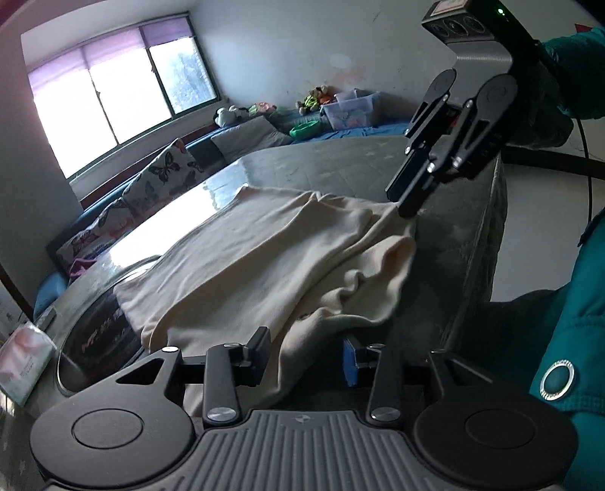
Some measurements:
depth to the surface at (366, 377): 9.2 cm
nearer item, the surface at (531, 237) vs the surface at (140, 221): The surface at (531, 237)
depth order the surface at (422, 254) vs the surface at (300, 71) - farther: The surface at (300, 71)
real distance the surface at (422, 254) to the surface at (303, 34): 254.1 cm
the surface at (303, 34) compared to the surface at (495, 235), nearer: The surface at (495, 235)
